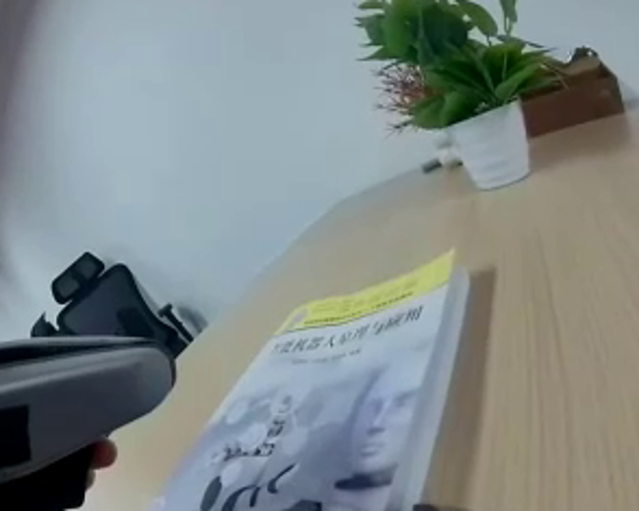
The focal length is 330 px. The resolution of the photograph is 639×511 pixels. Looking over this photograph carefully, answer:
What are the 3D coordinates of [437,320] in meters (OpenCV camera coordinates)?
(0.074, 0.039, 0.194)

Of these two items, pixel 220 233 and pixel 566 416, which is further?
pixel 220 233

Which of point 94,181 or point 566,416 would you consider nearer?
point 566,416

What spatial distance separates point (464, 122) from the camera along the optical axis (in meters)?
0.380

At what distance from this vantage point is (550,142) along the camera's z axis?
0.489 meters

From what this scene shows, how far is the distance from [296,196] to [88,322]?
5.062 feet

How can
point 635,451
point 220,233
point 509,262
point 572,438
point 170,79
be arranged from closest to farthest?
point 635,451 < point 572,438 < point 509,262 < point 170,79 < point 220,233

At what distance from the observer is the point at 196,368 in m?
0.416

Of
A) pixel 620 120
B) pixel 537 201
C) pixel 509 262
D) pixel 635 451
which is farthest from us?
pixel 620 120

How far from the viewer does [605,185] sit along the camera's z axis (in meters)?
0.265

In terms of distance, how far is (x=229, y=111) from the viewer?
106.8 centimetres

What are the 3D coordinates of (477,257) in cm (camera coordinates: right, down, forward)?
(13.7, -0.3, 27.0)

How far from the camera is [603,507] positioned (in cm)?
6.4

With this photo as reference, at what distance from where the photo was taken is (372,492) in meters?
0.108

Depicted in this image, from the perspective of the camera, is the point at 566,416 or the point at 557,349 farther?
the point at 557,349

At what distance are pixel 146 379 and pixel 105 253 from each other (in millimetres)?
2204

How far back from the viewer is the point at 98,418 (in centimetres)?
9.6

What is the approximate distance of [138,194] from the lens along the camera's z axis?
1487 mm

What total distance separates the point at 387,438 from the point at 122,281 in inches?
83.15

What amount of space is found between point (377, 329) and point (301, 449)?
10.0 centimetres

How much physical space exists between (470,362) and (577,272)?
0.101 meters

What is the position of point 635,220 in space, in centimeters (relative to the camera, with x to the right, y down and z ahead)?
(24.0, -4.3, 19.2)
